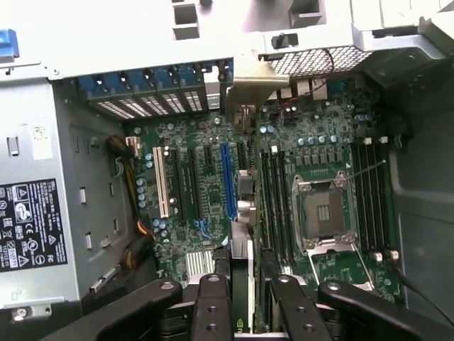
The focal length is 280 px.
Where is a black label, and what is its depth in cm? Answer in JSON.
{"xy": [32, 238], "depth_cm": 20.5}
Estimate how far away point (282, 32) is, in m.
0.203
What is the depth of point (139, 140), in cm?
34.7
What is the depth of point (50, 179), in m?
0.205
